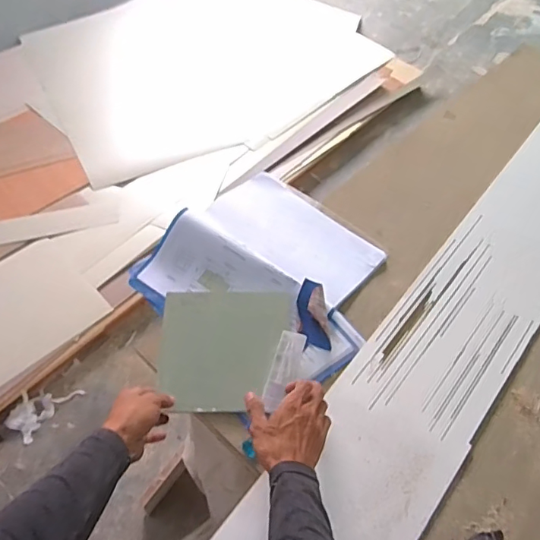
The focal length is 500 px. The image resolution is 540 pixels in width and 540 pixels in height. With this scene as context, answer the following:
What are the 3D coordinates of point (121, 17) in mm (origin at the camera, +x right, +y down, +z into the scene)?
(-695, -1172, 2549)

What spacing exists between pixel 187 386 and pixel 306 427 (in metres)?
0.22

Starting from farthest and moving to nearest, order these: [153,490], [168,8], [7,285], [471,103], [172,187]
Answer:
[168,8] → [172,187] → [7,285] → [471,103] → [153,490]

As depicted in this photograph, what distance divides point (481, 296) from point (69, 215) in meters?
1.48

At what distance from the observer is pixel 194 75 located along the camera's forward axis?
7.967 feet

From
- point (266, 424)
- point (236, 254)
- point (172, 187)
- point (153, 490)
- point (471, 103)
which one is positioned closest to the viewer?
point (266, 424)

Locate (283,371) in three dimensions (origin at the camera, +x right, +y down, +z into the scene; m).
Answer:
(0.021, 0.152, 0.726)

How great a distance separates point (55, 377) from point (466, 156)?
4.320 feet

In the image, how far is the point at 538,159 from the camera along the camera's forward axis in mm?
1033

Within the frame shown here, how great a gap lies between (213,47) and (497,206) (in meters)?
1.95

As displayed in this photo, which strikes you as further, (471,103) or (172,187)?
(172,187)

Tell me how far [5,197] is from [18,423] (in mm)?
846

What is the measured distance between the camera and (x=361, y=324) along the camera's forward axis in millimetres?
804

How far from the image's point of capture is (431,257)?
34.68 inches

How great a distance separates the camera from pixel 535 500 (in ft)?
2.10

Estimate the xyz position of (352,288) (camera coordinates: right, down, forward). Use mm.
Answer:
(140, 35, 835)

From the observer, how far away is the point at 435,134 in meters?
1.05

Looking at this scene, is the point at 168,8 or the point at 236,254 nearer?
the point at 236,254

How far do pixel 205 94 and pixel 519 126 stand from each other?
159.0cm

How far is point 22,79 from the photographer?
2.19 metres

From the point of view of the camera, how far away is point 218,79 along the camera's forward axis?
95.30 inches

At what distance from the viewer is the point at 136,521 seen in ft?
4.35

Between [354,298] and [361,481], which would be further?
[354,298]
